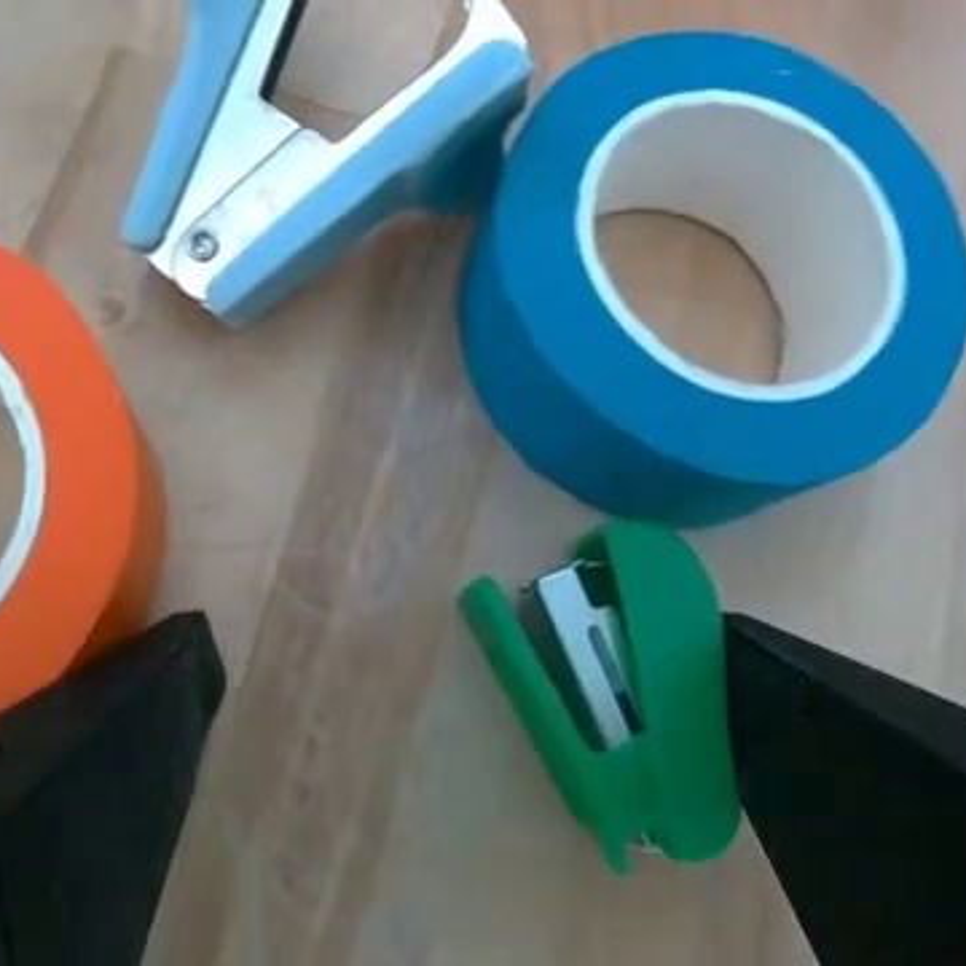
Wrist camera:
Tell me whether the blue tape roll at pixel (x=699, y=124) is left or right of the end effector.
right

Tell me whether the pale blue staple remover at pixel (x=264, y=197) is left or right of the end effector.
left

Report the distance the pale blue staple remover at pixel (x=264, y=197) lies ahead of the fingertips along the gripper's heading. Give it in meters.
0.009 meters

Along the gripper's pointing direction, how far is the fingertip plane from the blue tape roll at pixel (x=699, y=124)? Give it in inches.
0.8 inches

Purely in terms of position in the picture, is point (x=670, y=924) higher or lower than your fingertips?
lower

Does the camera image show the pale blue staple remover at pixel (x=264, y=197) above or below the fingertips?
above

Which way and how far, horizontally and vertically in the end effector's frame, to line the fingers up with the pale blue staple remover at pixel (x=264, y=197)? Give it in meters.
left 0.022 meters, then up 0.053 meters

